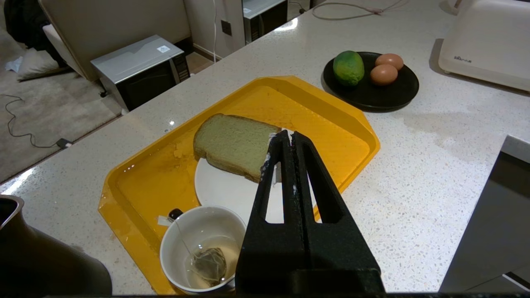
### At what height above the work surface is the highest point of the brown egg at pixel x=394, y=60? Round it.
approximately 5 centimetres

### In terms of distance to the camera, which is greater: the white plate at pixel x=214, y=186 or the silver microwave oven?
the silver microwave oven

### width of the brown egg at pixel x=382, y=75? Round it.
approximately 6 centimetres

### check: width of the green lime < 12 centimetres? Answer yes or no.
yes

